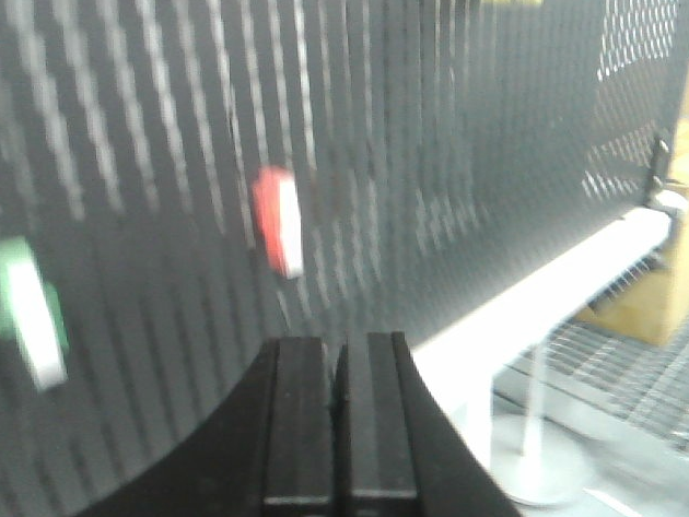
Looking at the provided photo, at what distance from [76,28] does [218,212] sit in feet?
0.349

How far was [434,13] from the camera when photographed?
34.0 centimetres

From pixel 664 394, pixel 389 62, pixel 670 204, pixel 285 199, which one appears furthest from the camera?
pixel 664 394

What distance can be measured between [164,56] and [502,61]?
263mm

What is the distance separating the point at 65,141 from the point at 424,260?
268 millimetres

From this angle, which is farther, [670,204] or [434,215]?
[670,204]

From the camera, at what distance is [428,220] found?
0.403 m

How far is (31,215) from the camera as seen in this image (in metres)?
0.224

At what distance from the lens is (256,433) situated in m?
0.080

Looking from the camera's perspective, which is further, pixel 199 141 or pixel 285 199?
pixel 285 199

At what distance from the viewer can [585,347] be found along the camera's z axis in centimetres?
148.1

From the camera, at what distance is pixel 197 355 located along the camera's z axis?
0.305 metres

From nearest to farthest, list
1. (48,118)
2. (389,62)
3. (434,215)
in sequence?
1. (48,118)
2. (389,62)
3. (434,215)

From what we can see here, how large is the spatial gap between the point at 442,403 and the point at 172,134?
28.5cm

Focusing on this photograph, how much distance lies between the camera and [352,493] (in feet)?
0.235

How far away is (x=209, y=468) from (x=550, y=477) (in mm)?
1440

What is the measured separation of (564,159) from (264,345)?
0.481 m

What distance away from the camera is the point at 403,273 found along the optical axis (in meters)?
0.403

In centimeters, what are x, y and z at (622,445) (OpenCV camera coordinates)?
(66.6, 44.7, 133.9)

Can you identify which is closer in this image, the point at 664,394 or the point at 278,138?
the point at 278,138

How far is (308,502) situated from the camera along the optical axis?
7.0 centimetres

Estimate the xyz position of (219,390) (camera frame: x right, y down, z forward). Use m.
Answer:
(-0.074, 0.078, 0.324)

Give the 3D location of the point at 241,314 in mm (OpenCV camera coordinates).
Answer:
(-60, 32, 316)
